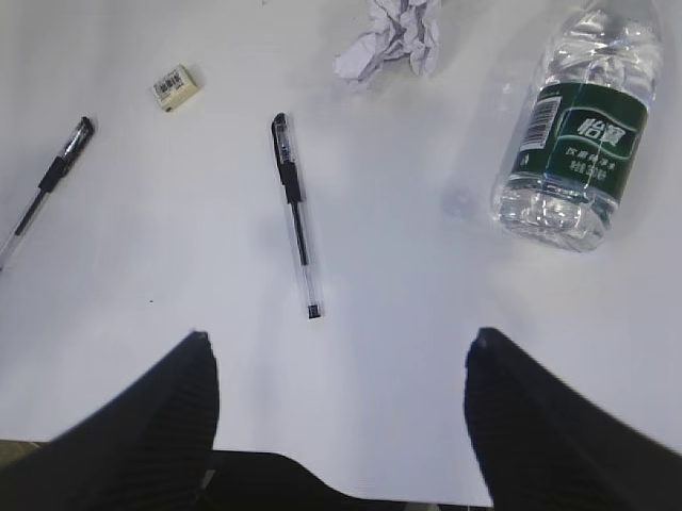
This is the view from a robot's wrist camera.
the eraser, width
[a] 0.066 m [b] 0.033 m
[b] 0.033 m
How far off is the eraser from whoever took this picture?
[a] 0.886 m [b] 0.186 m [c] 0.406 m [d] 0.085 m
[c] 0.406 m
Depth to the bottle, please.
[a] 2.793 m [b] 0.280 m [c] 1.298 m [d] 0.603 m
[b] 0.280 m
